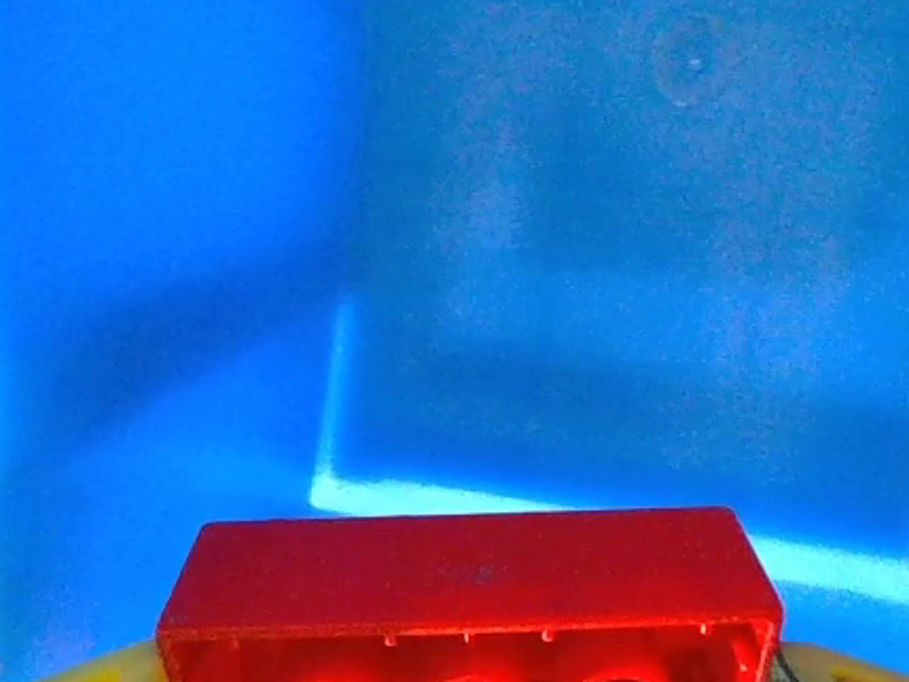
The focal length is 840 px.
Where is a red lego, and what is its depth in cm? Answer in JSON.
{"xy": [530, 666], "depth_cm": 8.9}
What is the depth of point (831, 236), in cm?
16.0
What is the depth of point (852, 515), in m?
0.175
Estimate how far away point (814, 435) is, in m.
0.171
